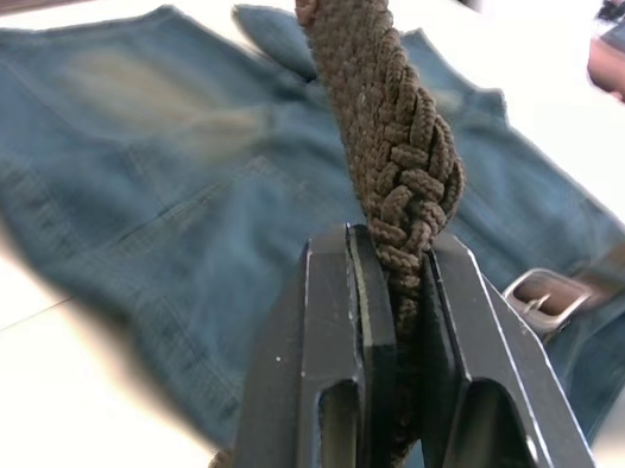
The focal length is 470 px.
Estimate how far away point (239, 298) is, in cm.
24.8
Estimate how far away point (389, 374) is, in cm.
6.3
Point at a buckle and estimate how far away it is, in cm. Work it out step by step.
Location: (545, 297)
Endpoints: (525, 273), (569, 317)
Span in the image = √((569 − 525)² + (317 − 273)²) = 62 px
Physical span ≈ 4.0 cm
Distance = focal length × physical span / span in the image = 470 × 4.0 / 62 = 30.3 cm
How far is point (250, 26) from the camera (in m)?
0.48
